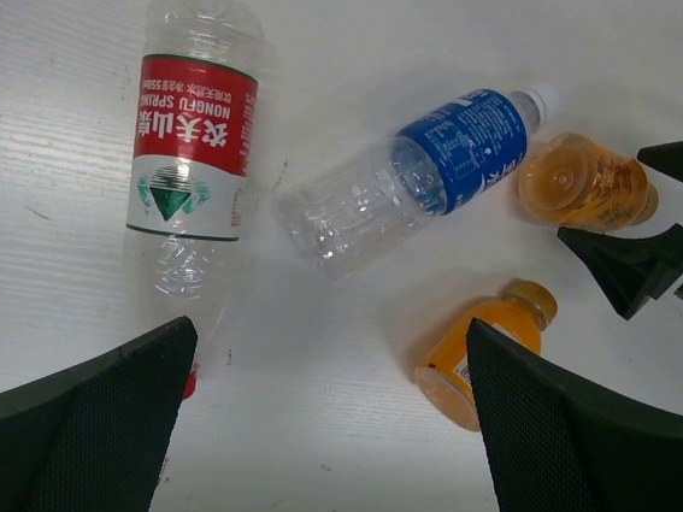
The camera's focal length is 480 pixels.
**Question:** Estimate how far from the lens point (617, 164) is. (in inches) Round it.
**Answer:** 13

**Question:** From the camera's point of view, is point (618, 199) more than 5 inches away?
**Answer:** yes

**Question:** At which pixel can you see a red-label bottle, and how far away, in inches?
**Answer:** (192, 148), 10 inches

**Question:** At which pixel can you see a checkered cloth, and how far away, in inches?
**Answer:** checkered cloth not visible

